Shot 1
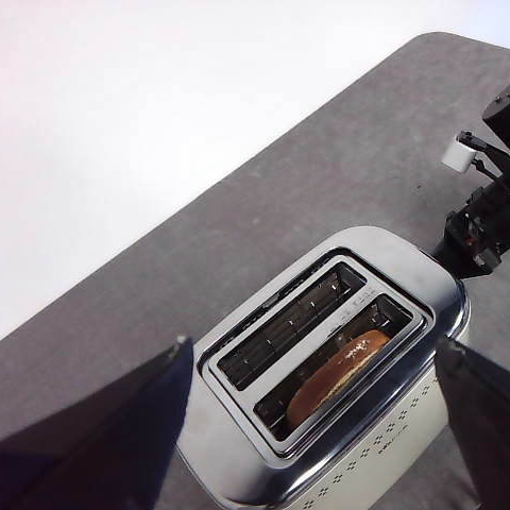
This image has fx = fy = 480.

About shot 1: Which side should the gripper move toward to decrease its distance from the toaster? Right.
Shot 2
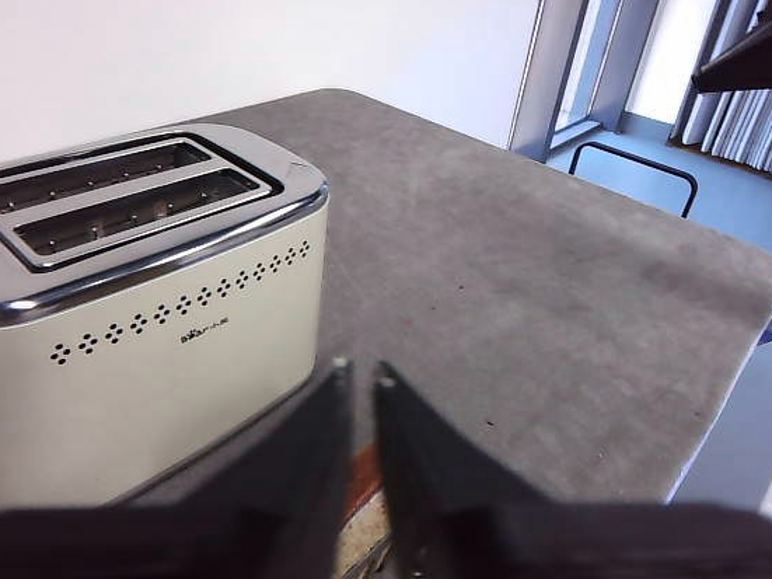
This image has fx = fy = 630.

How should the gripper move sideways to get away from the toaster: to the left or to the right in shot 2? Right.
